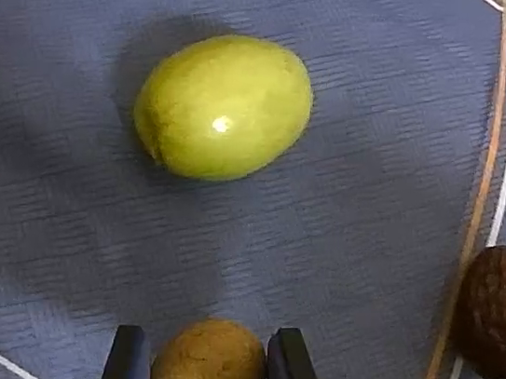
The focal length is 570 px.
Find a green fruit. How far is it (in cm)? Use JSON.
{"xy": [225, 105], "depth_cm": 14.2}
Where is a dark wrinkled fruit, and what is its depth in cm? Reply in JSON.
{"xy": [505, 332], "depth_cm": 15.1}
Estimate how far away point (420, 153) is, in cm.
18.8
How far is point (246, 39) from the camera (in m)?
0.152
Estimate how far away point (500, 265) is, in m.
0.163
